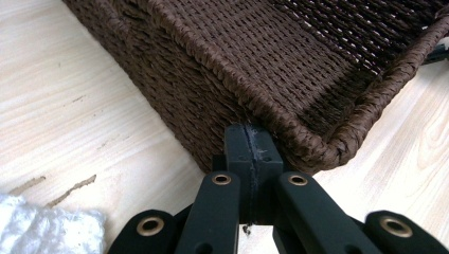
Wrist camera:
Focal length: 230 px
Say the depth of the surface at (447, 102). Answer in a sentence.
The surface at (447, 102) lies at roughly 300 mm from the camera.
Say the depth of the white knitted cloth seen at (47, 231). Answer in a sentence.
The white knitted cloth seen at (47, 231) lies at roughly 156 mm from the camera.
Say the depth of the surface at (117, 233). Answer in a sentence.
The surface at (117, 233) lies at roughly 165 mm from the camera.
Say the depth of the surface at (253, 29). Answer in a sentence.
The surface at (253, 29) lies at roughly 310 mm from the camera.
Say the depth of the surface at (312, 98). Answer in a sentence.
The surface at (312, 98) lies at roughly 262 mm from the camera.
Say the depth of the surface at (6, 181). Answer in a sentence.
The surface at (6, 181) lies at roughly 172 mm from the camera.
